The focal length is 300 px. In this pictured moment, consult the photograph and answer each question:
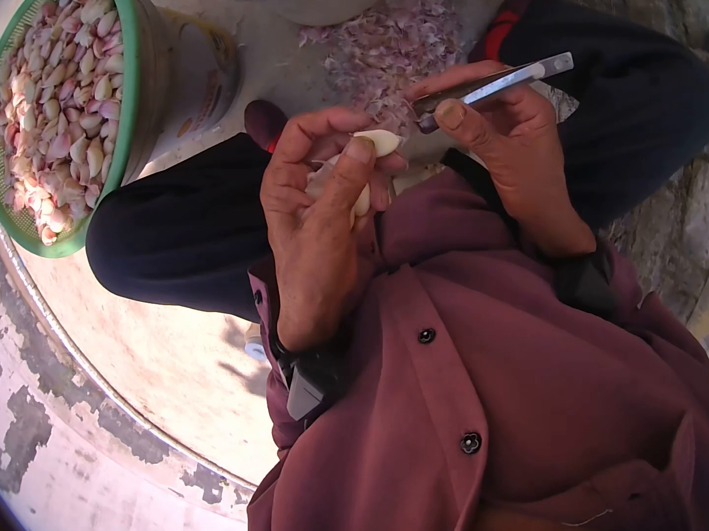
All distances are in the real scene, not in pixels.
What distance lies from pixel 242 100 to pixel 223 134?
8.7cm

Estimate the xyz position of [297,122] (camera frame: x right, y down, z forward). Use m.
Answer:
(-0.035, -0.084, 0.164)

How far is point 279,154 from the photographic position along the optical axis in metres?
0.168

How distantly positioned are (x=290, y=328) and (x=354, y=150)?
12.7cm

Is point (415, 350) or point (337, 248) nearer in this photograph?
point (337, 248)

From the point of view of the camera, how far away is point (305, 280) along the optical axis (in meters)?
0.178

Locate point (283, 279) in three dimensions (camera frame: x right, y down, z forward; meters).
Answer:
(-0.045, 0.009, 0.187)

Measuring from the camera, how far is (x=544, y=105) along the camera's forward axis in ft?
0.469

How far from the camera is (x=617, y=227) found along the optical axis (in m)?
1.002

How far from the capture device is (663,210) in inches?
27.69

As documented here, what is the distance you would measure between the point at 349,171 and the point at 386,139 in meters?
0.030

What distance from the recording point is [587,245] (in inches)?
7.11

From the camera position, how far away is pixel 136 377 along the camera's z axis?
1.229 metres

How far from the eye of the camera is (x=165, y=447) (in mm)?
1670

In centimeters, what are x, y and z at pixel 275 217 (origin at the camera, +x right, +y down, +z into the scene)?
(-4.7, -2.8, 17.4)

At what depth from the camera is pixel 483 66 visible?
0.469 feet

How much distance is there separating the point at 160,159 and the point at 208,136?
0.157m

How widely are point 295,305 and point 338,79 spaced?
521 mm

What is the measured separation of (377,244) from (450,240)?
0.241ft
